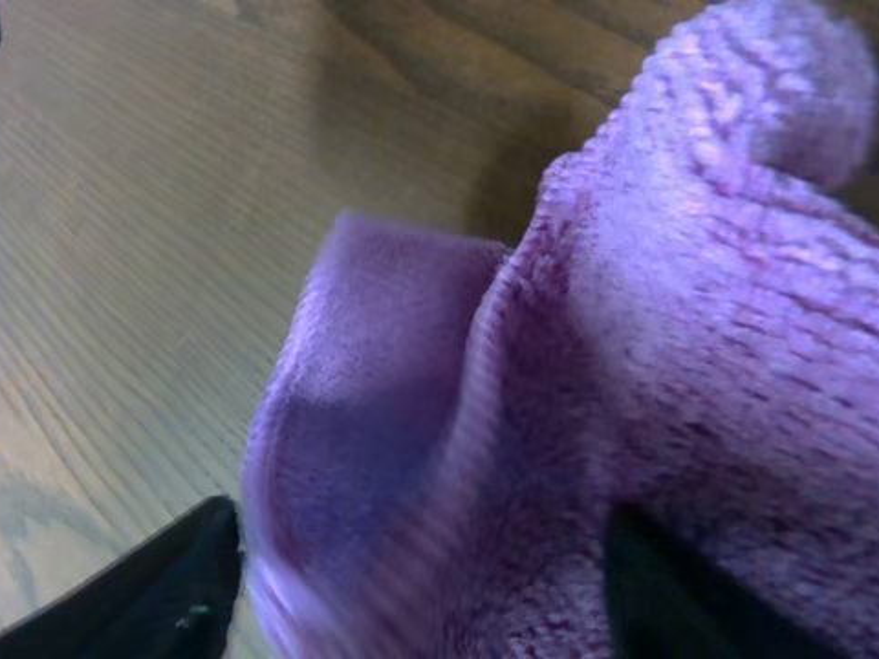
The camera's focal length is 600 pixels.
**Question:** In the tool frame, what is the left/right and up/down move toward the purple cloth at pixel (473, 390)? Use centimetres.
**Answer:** 0.9 cm to the right; 2.0 cm up

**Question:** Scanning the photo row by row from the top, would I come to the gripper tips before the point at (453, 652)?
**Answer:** yes

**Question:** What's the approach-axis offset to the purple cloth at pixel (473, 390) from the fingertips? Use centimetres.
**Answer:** 1.4 cm

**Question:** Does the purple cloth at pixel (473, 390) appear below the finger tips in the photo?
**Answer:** no

